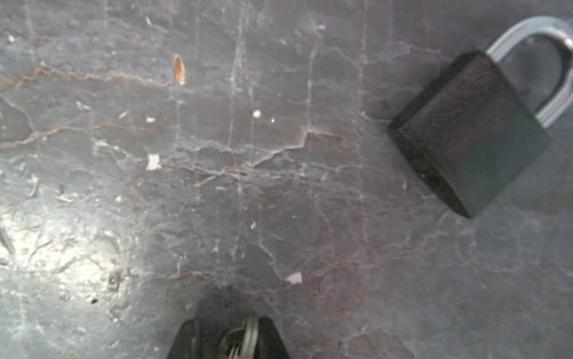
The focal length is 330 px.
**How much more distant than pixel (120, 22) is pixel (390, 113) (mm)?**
Approx. 21 mm

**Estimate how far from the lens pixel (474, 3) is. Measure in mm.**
Approx. 101 mm

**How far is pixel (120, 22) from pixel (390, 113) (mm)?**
Approx. 80 mm

